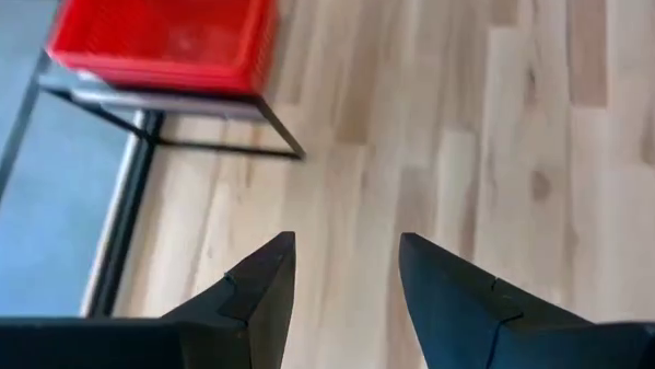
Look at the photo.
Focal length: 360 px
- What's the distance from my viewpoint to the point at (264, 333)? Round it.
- 0.07 m.
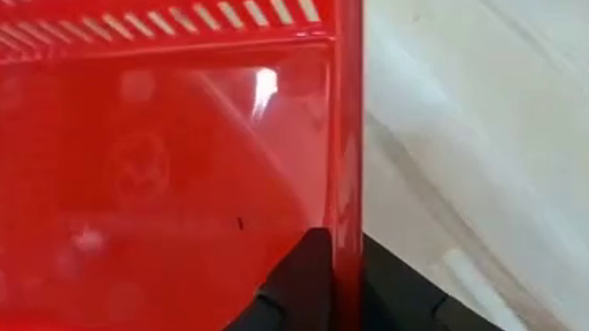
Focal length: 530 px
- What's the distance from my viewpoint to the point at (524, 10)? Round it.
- 0.25 m.
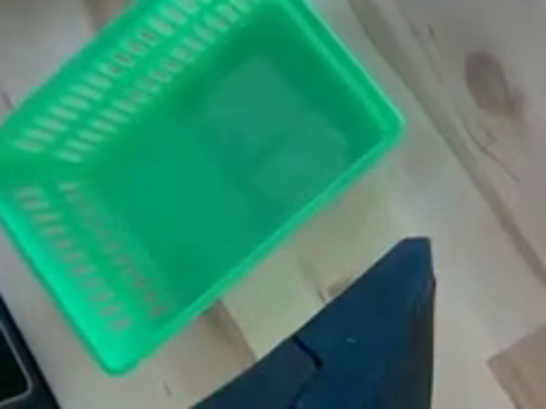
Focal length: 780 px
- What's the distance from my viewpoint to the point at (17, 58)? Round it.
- 0.41 m.
